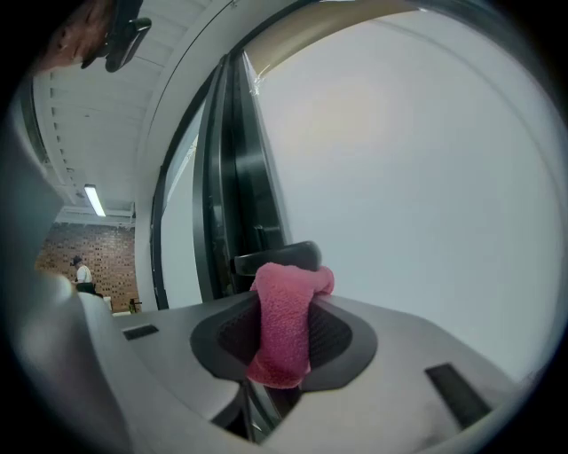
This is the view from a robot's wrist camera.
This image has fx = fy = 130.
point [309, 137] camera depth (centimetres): 19.6
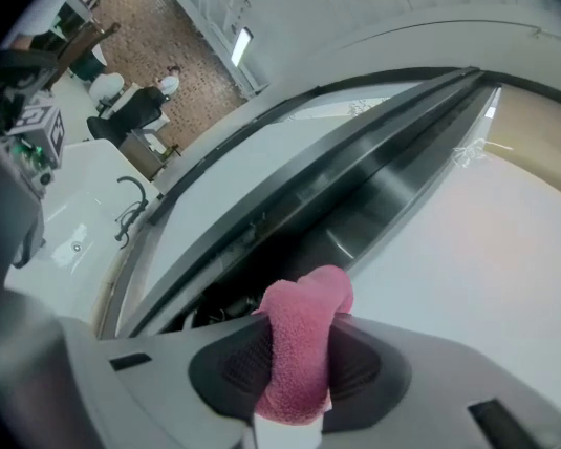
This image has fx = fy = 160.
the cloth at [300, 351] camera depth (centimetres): 7.6
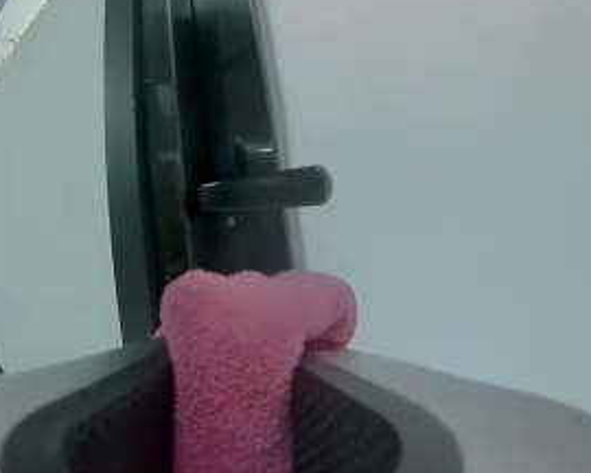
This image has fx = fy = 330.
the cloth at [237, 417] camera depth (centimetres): 9.3
